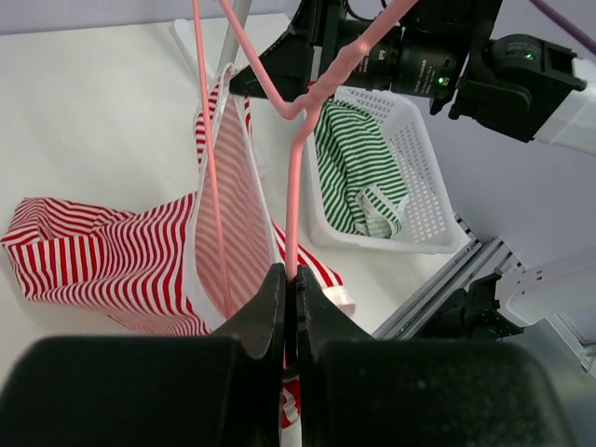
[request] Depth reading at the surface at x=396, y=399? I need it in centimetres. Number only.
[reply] 3.0
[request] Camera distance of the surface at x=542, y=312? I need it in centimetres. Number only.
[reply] 46.3
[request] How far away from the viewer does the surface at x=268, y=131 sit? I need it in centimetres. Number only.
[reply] 68.4
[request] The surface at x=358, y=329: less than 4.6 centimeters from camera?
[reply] no
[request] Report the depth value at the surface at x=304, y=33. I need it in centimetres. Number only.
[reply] 31.6
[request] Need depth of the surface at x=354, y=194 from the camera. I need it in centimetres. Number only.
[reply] 62.1
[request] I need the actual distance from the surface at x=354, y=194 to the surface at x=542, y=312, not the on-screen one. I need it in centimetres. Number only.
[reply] 31.7
